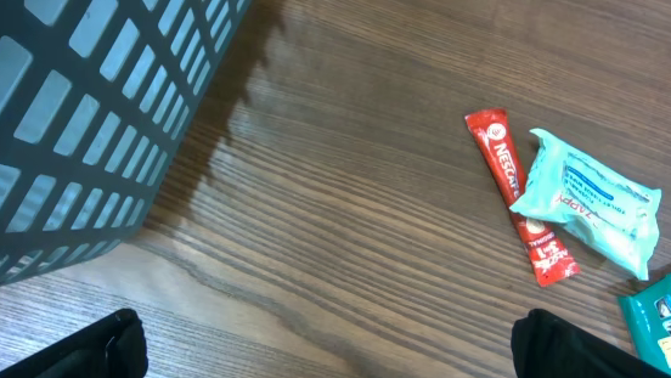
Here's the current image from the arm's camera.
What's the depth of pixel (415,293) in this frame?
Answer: Approximately 32 cm
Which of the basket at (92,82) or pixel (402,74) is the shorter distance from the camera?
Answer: The basket at (92,82)
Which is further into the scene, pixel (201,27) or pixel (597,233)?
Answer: Pixel (597,233)
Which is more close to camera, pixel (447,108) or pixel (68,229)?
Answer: Pixel (68,229)
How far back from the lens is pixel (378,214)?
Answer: Approximately 33 cm
